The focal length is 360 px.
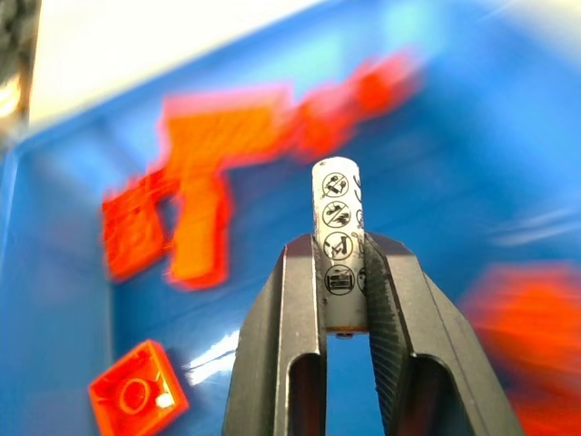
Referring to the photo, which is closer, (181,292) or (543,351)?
(543,351)

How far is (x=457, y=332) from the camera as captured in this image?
2.49 inches

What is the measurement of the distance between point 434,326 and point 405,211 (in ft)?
0.394

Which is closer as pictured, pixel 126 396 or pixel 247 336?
pixel 247 336

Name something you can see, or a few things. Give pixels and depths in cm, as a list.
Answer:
- battery (338, 245): 9.4 cm

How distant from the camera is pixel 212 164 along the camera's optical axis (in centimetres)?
21.3

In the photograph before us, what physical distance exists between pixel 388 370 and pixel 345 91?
174 mm

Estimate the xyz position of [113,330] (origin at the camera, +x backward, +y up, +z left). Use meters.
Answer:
(-0.192, -0.061, 0.093)

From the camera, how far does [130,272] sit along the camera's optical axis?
205 millimetres

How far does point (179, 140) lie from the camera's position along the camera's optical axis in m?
0.207

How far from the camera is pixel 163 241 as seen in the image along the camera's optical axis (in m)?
0.205

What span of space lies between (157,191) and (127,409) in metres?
0.117

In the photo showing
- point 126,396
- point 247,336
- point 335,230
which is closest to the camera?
point 247,336

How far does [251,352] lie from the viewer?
6.3 centimetres

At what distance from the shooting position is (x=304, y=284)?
73mm

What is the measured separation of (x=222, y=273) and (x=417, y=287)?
13.4 centimetres

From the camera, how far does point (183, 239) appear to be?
0.195 meters

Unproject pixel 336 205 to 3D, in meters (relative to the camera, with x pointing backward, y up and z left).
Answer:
(-0.102, 0.003, -0.014)
